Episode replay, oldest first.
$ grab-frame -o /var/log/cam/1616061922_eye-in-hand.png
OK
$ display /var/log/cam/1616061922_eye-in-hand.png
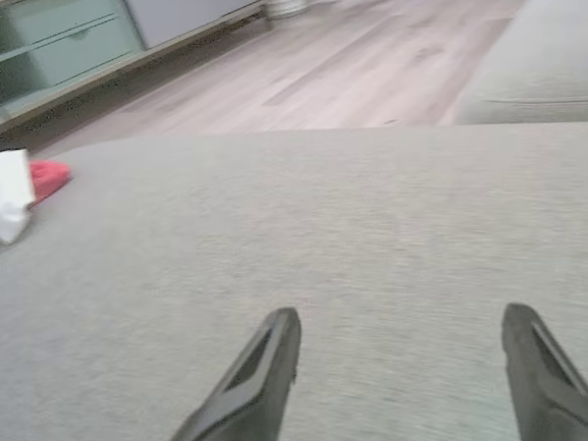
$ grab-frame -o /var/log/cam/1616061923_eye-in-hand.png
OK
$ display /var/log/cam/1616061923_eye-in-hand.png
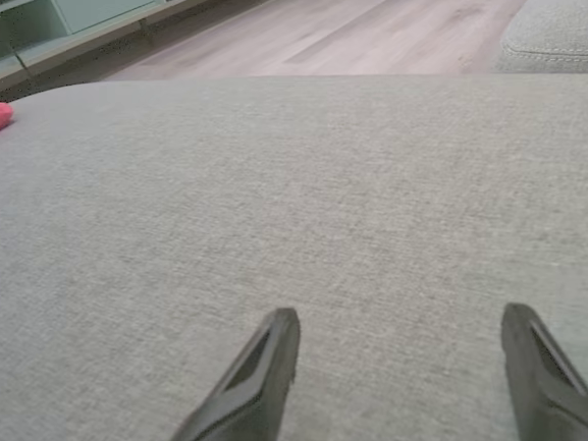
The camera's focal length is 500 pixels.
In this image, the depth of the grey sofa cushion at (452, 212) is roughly 15 centimetres.
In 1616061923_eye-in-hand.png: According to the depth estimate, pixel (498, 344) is 10 centimetres from the camera.
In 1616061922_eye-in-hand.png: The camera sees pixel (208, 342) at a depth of 22 centimetres.
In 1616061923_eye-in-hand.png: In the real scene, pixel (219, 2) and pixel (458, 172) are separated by 305 centimetres, point to point.
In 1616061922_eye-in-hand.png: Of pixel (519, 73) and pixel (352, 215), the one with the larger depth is pixel (519, 73).
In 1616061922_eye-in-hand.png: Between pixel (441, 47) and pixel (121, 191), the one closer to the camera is pixel (121, 191).
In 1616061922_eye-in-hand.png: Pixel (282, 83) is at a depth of 204 centimetres.
